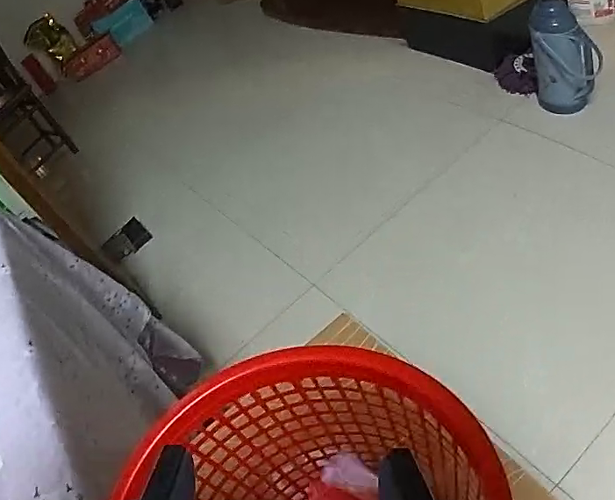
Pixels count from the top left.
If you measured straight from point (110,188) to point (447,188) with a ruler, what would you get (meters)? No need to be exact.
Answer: 1.5
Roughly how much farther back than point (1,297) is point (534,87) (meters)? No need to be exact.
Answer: 1.1
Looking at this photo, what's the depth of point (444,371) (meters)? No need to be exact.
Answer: 1.1
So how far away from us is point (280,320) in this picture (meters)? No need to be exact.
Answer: 1.4
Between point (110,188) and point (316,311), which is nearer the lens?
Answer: point (316,311)
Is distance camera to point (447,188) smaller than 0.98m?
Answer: no
